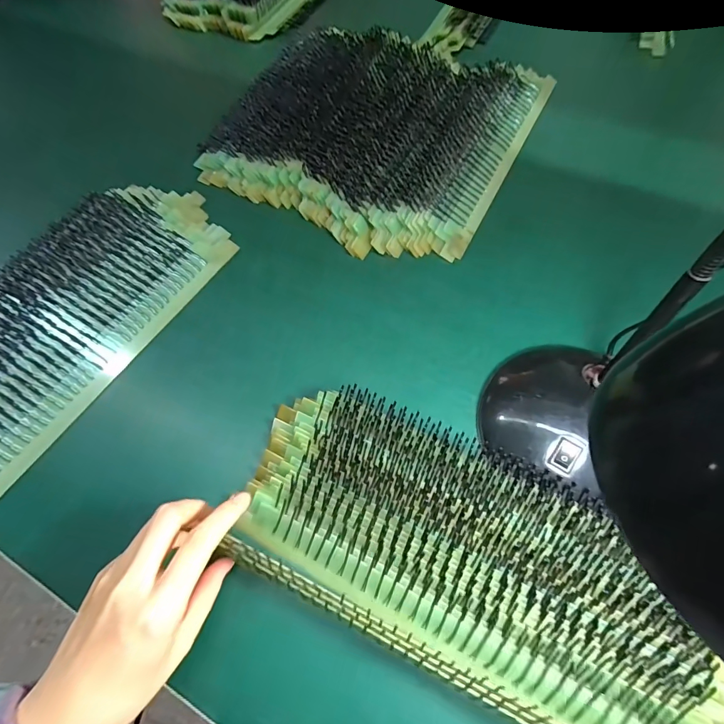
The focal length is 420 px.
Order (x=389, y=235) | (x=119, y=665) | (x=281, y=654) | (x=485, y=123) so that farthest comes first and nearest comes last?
1. (x=485, y=123)
2. (x=389, y=235)
3. (x=281, y=654)
4. (x=119, y=665)

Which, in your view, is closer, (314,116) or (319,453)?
(319,453)

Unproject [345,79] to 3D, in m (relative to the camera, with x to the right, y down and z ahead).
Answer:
(-0.020, -0.339, 0.502)

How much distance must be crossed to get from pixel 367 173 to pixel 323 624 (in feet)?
1.304

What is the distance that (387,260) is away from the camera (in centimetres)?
41.2

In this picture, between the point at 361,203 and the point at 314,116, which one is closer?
the point at 361,203

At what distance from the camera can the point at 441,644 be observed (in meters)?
0.254

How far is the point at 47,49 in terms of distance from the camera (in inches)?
28.58

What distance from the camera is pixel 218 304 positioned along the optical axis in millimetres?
402

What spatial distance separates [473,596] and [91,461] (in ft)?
1.009

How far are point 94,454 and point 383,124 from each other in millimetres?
434

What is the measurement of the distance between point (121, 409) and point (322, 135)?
0.342 meters

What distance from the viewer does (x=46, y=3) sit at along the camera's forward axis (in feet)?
2.670

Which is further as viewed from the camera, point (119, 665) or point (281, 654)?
point (281, 654)

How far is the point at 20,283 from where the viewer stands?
1.288 feet

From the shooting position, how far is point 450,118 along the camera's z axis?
0.466 meters

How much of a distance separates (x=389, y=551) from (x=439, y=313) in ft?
0.675

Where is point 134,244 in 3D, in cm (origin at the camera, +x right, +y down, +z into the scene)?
(-22.5, -11.6, 41.5)

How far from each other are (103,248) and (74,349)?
0.366 feet

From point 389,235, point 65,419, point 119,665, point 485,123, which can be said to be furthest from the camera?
point 485,123

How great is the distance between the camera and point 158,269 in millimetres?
404

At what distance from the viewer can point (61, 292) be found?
39.0 centimetres

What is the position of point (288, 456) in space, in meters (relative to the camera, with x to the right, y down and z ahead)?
(-0.053, 0.069, 0.304)
